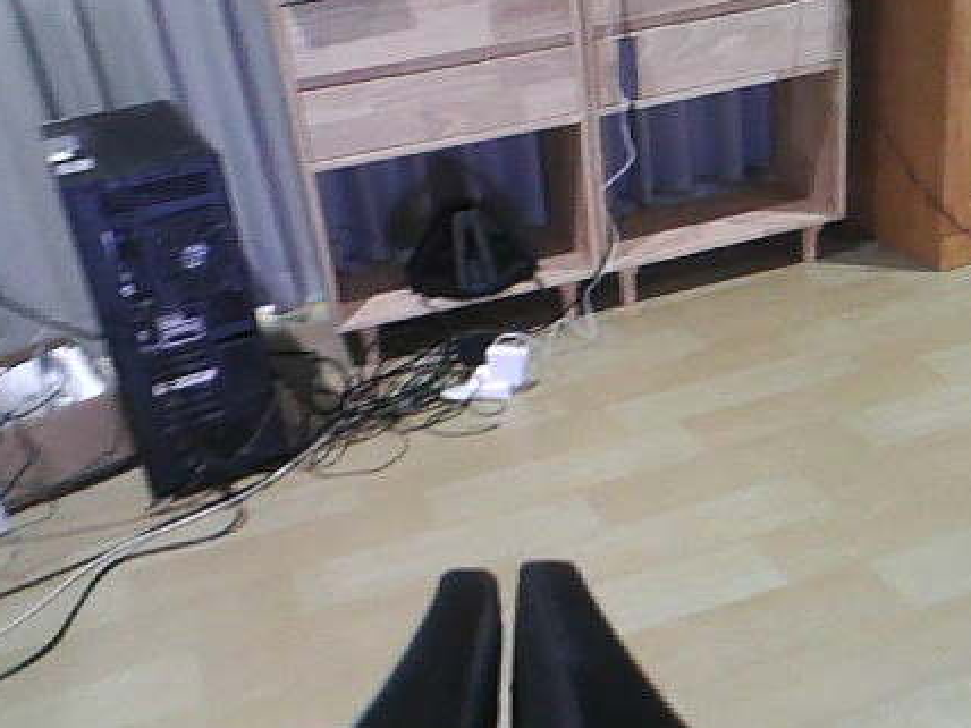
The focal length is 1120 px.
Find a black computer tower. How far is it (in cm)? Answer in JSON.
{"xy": [141, 182], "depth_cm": 176.1}
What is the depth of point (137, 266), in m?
1.809
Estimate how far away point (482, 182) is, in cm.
265.5
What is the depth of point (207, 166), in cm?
179.2
